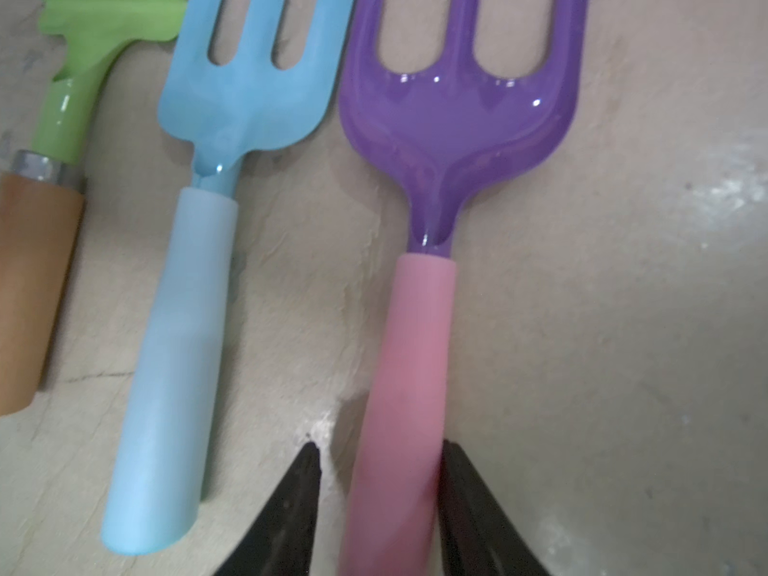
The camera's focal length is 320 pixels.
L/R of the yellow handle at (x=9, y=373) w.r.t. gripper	left
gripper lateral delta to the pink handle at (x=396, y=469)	right by 0.004 m
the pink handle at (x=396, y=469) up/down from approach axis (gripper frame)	up by 0.014 m
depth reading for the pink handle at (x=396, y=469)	0.080 m
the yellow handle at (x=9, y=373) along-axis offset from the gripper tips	0.026 m
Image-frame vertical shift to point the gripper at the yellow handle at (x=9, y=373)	up
